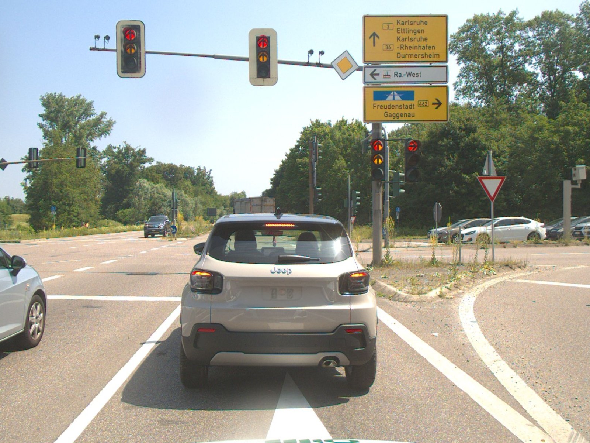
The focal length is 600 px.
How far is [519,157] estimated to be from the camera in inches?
2214

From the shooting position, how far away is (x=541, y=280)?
14777 millimetres

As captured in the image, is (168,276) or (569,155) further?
(569,155)

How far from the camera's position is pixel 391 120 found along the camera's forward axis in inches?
661

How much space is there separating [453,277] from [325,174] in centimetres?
5730

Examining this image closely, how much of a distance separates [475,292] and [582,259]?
10.6 meters

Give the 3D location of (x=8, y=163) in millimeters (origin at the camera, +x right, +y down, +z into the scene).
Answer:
(-19612, -3783, 40249)

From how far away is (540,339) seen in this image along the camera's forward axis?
7839 millimetres

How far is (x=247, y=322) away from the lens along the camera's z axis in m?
4.86

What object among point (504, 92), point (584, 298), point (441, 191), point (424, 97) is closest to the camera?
point (584, 298)

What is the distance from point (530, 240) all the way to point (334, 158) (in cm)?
4416

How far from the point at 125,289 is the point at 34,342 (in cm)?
580

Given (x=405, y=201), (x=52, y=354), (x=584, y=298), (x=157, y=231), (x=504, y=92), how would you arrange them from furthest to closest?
(x=504, y=92), (x=405, y=201), (x=157, y=231), (x=584, y=298), (x=52, y=354)

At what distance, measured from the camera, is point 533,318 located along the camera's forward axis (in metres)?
9.44

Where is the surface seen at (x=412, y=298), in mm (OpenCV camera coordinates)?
(2179, 1360, 11160)

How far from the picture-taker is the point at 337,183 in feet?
224

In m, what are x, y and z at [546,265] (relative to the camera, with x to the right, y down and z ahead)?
(7.66, 1.28, 18.33)

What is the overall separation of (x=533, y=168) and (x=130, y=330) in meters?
50.3

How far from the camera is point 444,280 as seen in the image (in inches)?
515

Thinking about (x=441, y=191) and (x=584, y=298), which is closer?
(x=584, y=298)

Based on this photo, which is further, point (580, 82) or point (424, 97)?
point (580, 82)

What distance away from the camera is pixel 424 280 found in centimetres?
1348

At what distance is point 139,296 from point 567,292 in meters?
8.72
